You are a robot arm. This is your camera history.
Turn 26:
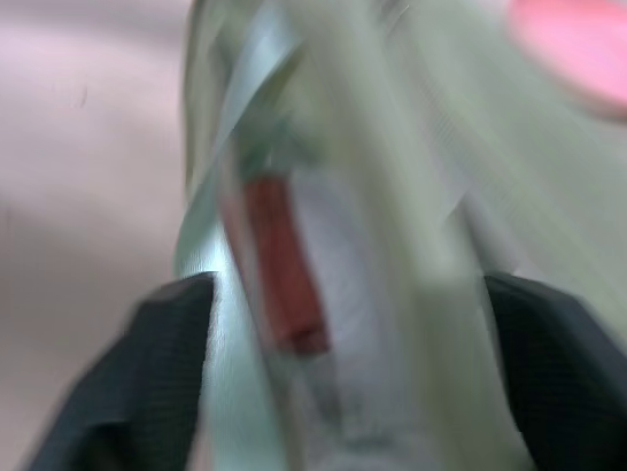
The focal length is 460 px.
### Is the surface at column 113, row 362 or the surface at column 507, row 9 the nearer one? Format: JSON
{"result": "surface at column 113, row 362"}

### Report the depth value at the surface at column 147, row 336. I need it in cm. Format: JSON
{"result_cm": 7.0}

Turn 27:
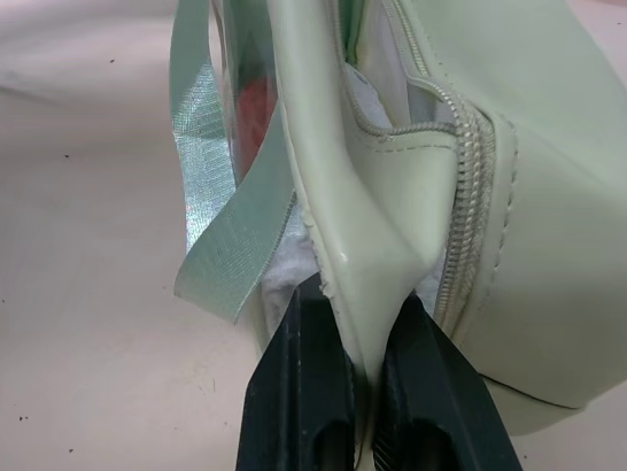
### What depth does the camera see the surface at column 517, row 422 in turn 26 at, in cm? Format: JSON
{"result_cm": 8.1}

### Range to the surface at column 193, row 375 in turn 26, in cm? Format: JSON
{"result_cm": 8.3}

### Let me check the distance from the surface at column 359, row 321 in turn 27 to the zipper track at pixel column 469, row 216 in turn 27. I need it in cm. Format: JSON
{"result_cm": 2.8}

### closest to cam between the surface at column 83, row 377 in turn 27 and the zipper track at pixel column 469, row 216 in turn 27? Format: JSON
{"result": "zipper track at pixel column 469, row 216 in turn 27"}

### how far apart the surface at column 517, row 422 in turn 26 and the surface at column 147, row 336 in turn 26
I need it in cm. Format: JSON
{"result_cm": 6.6}

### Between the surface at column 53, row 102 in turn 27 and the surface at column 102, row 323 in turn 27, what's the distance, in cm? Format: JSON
{"result_cm": 16.3}

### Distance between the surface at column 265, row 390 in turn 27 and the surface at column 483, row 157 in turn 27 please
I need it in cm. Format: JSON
{"result_cm": 5.0}

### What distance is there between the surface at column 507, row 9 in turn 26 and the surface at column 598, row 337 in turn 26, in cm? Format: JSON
{"result_cm": 50.2}

